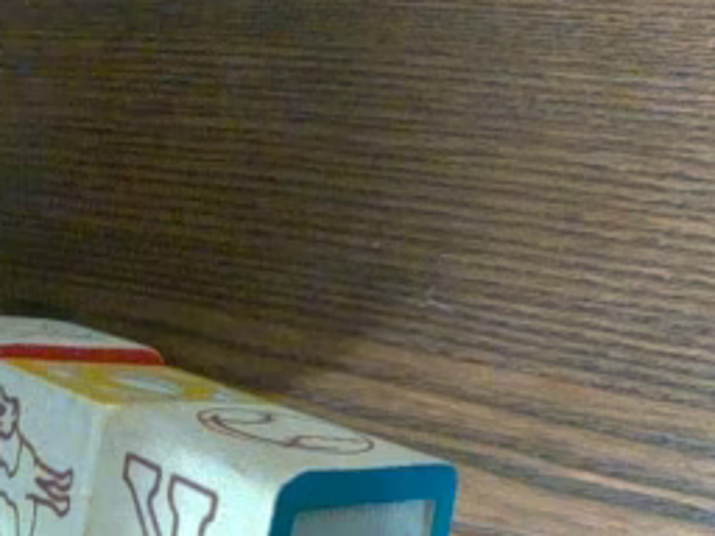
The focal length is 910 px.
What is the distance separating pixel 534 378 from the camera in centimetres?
14.3

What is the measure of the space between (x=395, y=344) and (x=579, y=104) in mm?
49

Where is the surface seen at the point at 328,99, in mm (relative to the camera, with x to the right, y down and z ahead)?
(-5, -28, 151)

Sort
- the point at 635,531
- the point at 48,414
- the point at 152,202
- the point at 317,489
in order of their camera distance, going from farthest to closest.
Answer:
the point at 152,202 → the point at 635,531 → the point at 48,414 → the point at 317,489

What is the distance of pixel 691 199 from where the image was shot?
0.13 m

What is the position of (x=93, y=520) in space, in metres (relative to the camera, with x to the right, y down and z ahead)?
(-0.031, 0.030, 0.108)

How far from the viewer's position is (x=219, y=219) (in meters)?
0.16

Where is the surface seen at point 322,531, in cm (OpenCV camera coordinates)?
(-0.4, 2.8, 9.5)

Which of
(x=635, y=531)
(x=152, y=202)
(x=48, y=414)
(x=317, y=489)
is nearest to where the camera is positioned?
(x=317, y=489)

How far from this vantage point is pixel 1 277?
6.85 inches

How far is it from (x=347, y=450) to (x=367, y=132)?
0.205 feet

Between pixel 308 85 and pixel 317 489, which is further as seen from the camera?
pixel 308 85

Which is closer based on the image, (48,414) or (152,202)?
(48,414)

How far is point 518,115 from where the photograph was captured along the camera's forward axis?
0.464 feet

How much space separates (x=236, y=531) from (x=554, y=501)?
0.07 m

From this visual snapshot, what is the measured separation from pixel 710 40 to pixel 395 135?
0.05 m

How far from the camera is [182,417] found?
111 millimetres

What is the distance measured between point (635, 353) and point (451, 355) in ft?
0.10

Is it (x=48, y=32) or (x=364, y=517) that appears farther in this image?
(x=48, y=32)

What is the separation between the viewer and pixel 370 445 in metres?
0.11

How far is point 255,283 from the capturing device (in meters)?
0.16

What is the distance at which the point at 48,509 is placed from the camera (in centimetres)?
11.4
